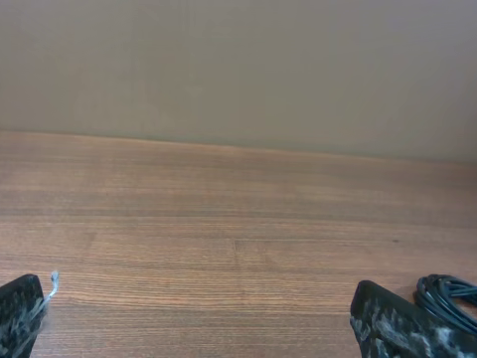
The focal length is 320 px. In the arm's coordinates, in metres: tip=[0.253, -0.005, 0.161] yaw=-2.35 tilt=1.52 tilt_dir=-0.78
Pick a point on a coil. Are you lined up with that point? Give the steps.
Coil: at (470, 300)
Where the gripper would land, going straight down: below the picture
Error right in the picture ≈ 0.294 m
Error up in the picture ≈ 0.163 m
Picture right, in the arm's axes = (cos(yaw), sin(yaw)) = (cos(-2.35), sin(-2.35)) = (-0.703, -0.711)
Picture up, in the arm's axes = (-sin(yaw), cos(yaw)) = (0.711, -0.703)
Move = error right × picture right + error up × picture up = 0.294 × (-0.703, -0.711) + 0.163 × (0.711, -0.703) = (-0.091, -0.324) m
Goal = tip + move = (0.253, -0.005) + (-0.091, -0.324) = (0.162, -0.329) m
Length of the move = √((-0.091)² + (-0.324)²) = 0.337 m
Lined up (within 0.02 m)? 0.337 ≥ 0.02, so no
